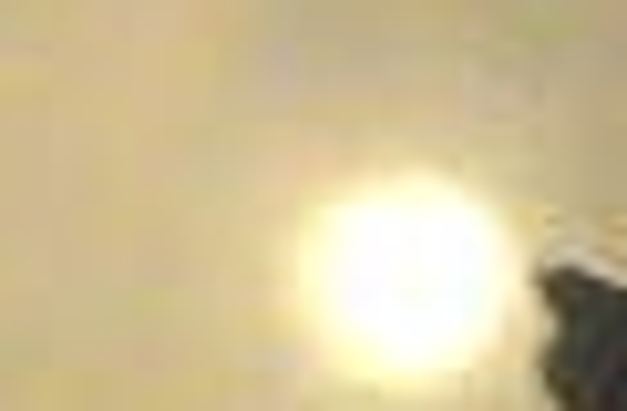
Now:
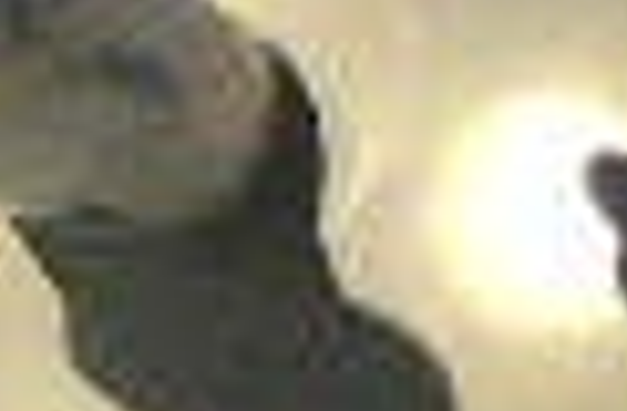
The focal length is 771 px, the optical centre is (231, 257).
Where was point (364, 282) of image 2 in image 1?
out of view
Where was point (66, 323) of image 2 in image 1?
out of view
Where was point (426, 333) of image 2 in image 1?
out of view
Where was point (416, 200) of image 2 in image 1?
out of view
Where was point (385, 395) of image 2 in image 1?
out of view
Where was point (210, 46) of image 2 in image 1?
out of view
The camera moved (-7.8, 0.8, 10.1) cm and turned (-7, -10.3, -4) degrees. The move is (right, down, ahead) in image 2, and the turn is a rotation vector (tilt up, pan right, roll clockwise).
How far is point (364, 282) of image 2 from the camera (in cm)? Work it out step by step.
In image 1: out of view, so can't triangulate
Depth ≈ 13.6 cm
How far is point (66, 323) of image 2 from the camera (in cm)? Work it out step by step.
In image 1: out of view, so can't triangulate
Depth ≈ 18.0 cm
